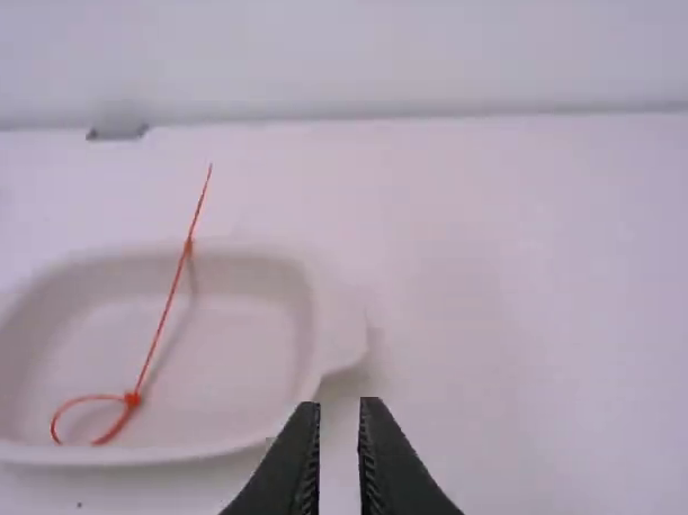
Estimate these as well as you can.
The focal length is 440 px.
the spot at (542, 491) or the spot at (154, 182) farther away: the spot at (154, 182)
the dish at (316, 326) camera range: 247 millimetres
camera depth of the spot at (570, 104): 547 millimetres
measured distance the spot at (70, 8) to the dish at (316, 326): 447 millimetres
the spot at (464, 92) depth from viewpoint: 529 millimetres
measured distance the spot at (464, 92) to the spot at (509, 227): 234 millimetres
